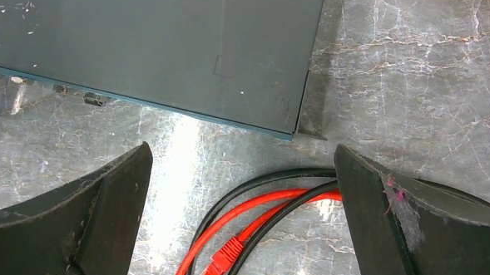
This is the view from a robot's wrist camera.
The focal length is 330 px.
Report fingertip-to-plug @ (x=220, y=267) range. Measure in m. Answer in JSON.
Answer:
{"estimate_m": 0.124}
